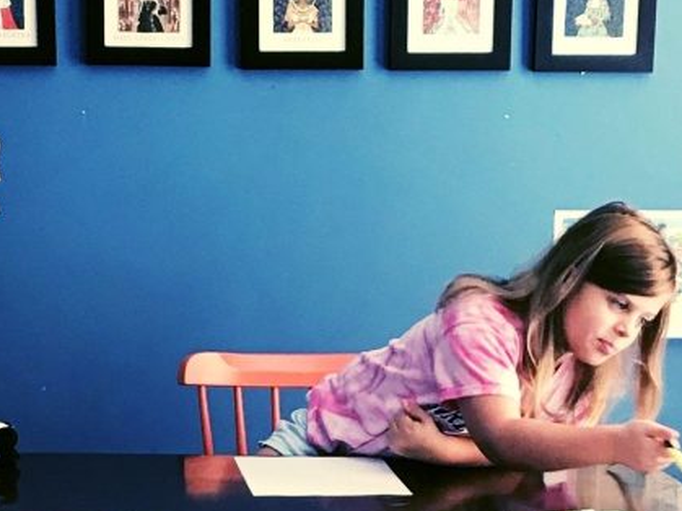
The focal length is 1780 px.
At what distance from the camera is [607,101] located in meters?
3.35

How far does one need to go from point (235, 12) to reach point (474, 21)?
1.44 feet

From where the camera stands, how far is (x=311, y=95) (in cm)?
331

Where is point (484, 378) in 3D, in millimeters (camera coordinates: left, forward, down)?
(-209, 2605, 180)

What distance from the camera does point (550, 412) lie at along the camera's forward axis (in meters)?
2.75

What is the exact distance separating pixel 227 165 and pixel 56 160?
32cm

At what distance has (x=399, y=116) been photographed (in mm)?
3330

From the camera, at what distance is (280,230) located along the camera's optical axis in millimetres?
3337

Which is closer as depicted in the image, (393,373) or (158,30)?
(393,373)

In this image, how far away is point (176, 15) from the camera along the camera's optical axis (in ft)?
10.7

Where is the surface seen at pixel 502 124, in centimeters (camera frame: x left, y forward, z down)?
(-30, 335, -24)

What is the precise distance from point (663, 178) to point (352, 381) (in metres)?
0.89

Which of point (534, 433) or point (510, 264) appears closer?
point (534, 433)

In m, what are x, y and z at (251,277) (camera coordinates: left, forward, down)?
(0.17, 3.34, 0.04)

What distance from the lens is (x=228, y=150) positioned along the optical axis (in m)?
3.31

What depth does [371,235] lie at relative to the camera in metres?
3.35

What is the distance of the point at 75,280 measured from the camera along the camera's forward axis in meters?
3.31

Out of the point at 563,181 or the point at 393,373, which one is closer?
the point at 393,373

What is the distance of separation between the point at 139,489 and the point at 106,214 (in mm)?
969

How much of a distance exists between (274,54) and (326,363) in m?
0.65

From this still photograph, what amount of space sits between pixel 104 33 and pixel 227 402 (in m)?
0.74
